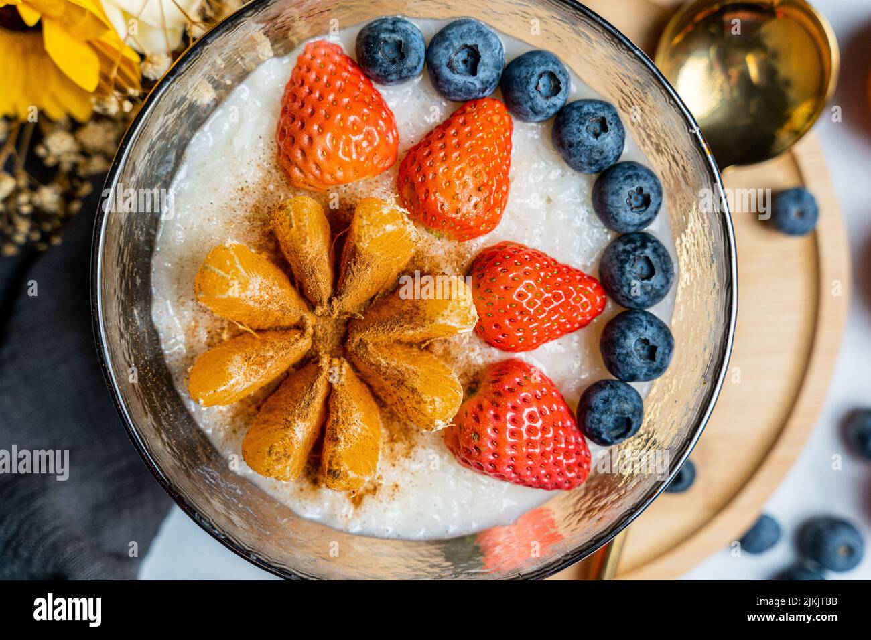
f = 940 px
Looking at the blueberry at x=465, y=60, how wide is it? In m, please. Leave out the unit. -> 0.018
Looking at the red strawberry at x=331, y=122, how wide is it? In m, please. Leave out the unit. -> 0.027
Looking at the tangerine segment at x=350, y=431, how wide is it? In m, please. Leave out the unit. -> 0.012
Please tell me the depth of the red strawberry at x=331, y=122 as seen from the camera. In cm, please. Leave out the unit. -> 21.3
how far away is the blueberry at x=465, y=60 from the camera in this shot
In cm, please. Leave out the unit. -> 22.2
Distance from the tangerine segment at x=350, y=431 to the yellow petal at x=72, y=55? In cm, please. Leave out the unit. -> 11.1
